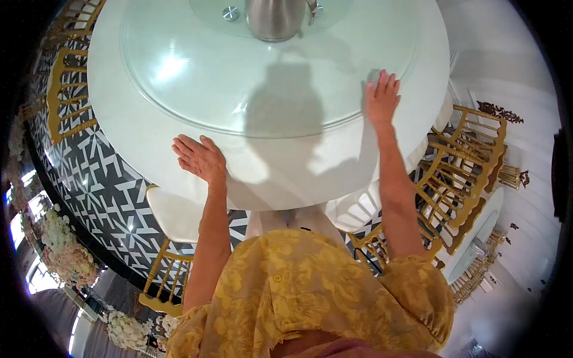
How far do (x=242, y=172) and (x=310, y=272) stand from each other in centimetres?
33.9

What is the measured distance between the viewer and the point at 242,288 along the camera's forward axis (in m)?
0.230

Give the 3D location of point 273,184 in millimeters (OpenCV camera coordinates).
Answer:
(-40, 25, 538)

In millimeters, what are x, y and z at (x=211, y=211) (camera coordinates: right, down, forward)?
(-171, 80, 383)

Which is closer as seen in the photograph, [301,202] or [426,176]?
[301,202]

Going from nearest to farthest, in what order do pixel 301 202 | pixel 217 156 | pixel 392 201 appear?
pixel 392 201
pixel 217 156
pixel 301 202

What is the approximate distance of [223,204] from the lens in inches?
16.53

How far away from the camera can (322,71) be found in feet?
1.421

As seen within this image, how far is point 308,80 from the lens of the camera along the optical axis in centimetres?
43.7

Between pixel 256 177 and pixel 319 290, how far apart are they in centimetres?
36.2

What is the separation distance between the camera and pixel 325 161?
1.725 ft

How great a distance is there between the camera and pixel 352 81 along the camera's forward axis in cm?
45.2

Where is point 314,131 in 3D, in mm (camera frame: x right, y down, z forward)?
(75, -120, 489)

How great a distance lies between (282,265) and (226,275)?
0.091 m

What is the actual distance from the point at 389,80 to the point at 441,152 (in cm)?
77.5

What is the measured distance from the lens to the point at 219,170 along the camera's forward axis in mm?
459

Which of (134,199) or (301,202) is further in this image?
(134,199)

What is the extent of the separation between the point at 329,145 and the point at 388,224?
10.84 inches

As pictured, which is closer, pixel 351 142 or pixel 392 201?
pixel 392 201

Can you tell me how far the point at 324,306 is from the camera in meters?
0.200

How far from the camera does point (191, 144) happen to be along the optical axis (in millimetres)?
445

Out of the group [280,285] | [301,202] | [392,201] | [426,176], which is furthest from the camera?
[426,176]

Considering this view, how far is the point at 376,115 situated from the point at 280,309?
18.58 inches
